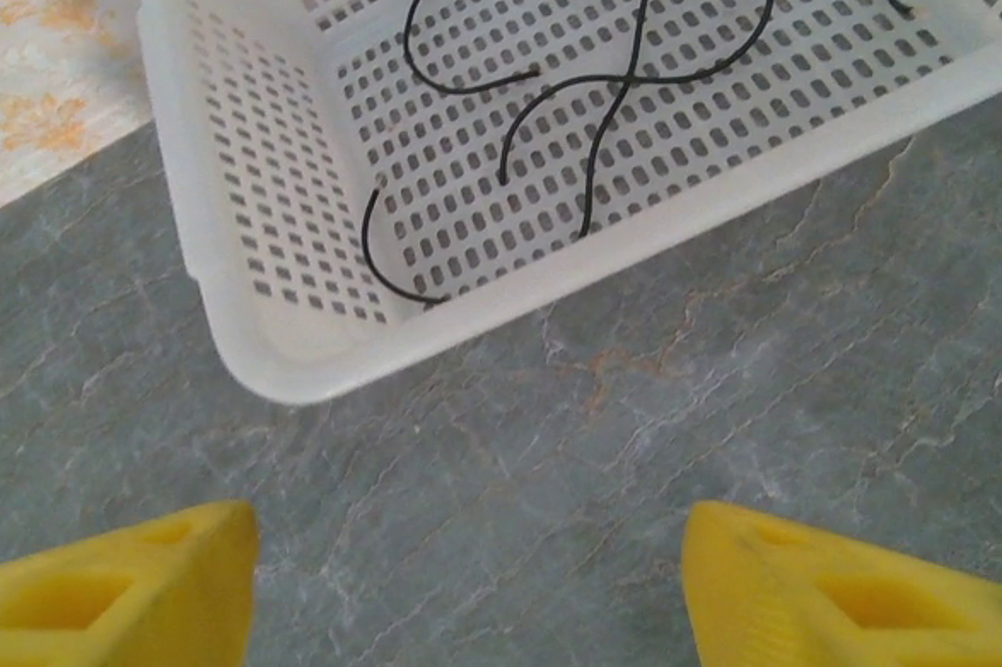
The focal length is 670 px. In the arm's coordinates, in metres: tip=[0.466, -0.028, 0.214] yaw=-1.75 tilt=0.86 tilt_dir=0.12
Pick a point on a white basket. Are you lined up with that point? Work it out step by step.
White basket: pixel (205, 220)
Where the gripper would land if lowered straight down: (630, 530)
Gap right in the picture ≈ -0.130 m
Gap up in the picture ≈ 0.108 m
Picture right, in the arm's axes = (cos(yaw), sin(yaw)) = (cos(-1.75), sin(-1.75)) = (-0.178, -0.984)
Picture up, in the arm's axes = (-sin(yaw), cos(yaw)) = (0.984, -0.178)
Move = gap right × picture right + gap up × picture up = -0.130 × (-0.178, -0.984) + 0.108 × (0.984, -0.178) = (0.129, 0.109) m
New position = tip + move = (0.466, -0.028) + (0.129, 0.109) = (0.595, 0.081) m
Distance to move = √(0.129² + 0.109²) = 0.169 m
Lined up (within 0.02 m)? 0.169 ≥ 0.02, so no
